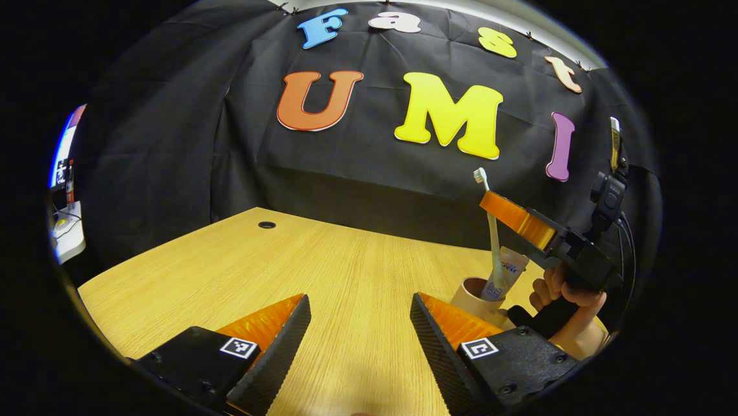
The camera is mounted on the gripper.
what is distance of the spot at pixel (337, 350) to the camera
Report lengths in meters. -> Around 0.189 meters.
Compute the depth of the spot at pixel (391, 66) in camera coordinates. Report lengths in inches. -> Looks like 22.2 inches.
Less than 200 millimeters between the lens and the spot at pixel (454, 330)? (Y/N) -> Y
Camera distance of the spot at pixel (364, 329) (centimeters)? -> I'd estimate 23.7 centimeters.
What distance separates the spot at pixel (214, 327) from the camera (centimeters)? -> Around 15.8 centimeters.
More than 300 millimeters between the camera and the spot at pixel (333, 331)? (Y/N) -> N
